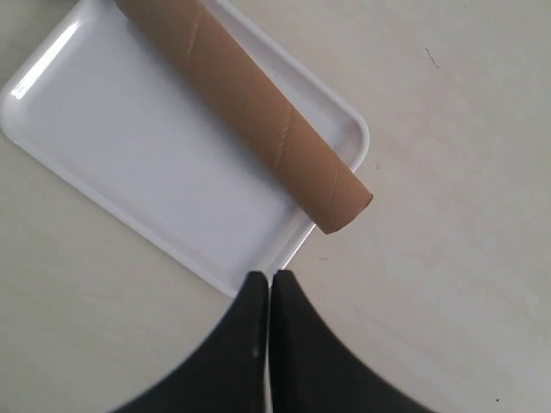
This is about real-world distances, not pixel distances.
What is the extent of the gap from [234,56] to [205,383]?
0.918ft

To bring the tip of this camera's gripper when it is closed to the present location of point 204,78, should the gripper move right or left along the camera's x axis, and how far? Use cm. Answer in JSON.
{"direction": "left", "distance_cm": 5.1}

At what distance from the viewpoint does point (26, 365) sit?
0.33m

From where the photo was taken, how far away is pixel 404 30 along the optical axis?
399 millimetres

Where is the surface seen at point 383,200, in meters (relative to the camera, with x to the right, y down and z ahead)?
(0.101, 0.011, 0.391)

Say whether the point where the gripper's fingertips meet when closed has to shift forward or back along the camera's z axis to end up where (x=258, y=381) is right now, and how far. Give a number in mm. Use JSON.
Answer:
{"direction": "back", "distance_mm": 52}

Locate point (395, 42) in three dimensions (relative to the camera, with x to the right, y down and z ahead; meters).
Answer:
(0.113, -0.136, 0.397)

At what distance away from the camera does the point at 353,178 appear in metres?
0.33

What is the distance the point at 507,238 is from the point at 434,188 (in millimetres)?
90

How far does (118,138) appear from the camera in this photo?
34.7 cm

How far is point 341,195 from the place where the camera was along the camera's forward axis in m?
0.32

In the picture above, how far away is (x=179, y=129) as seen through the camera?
1.169 ft

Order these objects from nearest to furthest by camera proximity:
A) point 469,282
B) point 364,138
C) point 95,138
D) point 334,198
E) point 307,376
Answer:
point 307,376 < point 334,198 < point 95,138 < point 364,138 < point 469,282

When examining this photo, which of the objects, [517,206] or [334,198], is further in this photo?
[517,206]

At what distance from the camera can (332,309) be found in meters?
0.38

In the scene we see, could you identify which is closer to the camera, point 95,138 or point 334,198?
point 334,198

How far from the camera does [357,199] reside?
1.053ft

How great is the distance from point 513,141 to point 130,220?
0.37m

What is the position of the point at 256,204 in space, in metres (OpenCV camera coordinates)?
(-0.016, 0.013, 0.367)

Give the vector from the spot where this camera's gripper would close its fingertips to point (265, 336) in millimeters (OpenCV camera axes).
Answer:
(-1, -1, -30)

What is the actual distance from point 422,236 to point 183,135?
236 millimetres

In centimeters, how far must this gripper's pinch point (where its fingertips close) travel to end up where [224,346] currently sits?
4.3

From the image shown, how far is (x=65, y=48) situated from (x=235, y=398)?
35.2cm

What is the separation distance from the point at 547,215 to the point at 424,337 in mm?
175

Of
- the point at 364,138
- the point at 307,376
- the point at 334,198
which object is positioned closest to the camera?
the point at 307,376

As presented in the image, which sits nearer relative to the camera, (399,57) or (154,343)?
(154,343)

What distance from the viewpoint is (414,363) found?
15.48 inches
